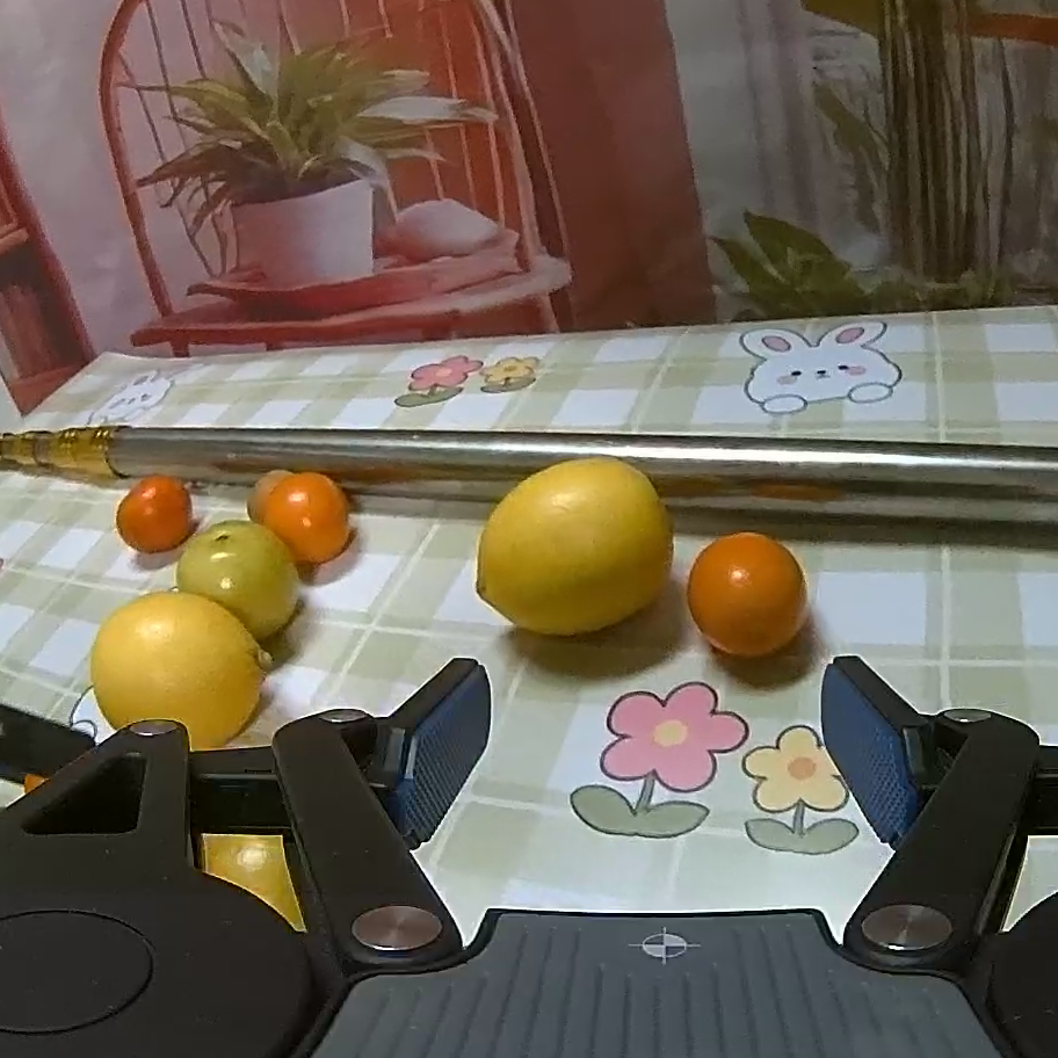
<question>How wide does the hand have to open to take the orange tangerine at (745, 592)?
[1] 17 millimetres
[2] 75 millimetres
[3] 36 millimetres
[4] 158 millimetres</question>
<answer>[3] 36 millimetres</answer>
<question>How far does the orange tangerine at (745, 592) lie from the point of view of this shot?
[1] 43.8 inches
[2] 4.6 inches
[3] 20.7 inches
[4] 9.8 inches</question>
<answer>[4] 9.8 inches</answer>
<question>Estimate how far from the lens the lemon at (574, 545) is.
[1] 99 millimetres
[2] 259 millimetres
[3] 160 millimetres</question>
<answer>[2] 259 millimetres</answer>
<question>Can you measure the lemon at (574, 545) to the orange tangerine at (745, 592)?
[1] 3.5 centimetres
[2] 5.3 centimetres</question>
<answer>[2] 5.3 centimetres</answer>
